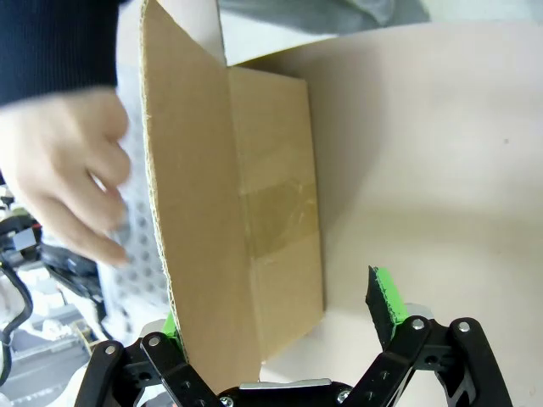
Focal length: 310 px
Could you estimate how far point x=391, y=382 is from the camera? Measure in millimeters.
72 mm.
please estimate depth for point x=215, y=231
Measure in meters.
0.164 m.
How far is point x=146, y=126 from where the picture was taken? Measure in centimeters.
10.5 cm.
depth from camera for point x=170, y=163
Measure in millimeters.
120 mm.
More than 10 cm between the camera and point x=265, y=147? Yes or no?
Yes.
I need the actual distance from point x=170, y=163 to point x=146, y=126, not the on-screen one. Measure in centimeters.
2.0 cm.
